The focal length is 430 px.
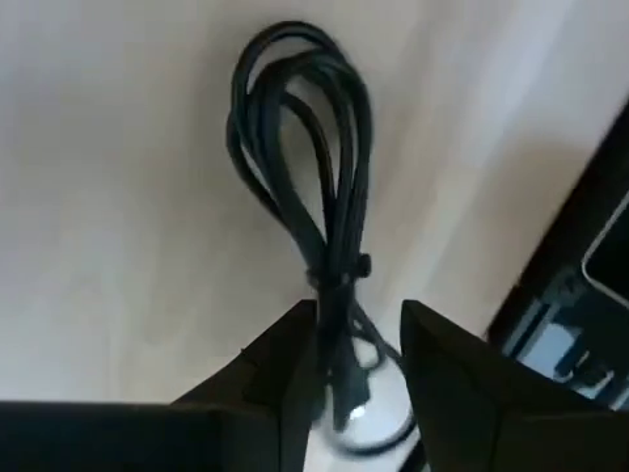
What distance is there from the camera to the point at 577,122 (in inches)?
5.78

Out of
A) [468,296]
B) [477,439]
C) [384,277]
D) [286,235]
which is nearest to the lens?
[477,439]

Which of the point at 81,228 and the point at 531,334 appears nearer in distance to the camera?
the point at 81,228

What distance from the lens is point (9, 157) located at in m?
0.093

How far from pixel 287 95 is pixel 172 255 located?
0.176 ft

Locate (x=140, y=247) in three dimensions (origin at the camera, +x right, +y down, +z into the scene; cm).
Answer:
(-4.7, 0.3, 11.4)

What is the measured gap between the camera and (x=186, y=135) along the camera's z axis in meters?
0.104

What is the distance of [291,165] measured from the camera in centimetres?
11.8

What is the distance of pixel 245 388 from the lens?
0.060 meters

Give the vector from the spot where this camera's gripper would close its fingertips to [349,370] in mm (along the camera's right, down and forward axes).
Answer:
(0, 19, 13)

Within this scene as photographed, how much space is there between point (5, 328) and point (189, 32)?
0.298 feet

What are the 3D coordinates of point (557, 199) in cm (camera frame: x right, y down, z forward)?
(9.5, -1.4, 16.4)

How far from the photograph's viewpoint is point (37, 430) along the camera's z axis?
1.39 inches

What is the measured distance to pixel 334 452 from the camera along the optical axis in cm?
19.5

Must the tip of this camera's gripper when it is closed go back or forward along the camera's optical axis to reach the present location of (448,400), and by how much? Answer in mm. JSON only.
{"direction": "back", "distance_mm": 40}

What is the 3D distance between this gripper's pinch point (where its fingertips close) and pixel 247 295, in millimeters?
41

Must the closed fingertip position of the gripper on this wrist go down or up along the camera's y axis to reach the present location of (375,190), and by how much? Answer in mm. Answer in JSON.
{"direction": "up", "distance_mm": 34}

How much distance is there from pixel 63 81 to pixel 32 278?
51 mm

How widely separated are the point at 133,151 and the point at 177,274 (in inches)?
1.49

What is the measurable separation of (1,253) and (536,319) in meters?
0.193

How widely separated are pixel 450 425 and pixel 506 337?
0.134 metres

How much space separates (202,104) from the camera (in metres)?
0.102

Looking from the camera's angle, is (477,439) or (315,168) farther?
(315,168)

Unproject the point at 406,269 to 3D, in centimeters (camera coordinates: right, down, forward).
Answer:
(3.3, 1.2, 15.4)

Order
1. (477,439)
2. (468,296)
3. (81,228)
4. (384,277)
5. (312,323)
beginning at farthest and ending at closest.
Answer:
(468,296) > (384,277) > (81,228) > (312,323) > (477,439)

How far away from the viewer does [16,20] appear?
82 mm

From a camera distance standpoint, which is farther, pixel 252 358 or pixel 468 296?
pixel 468 296
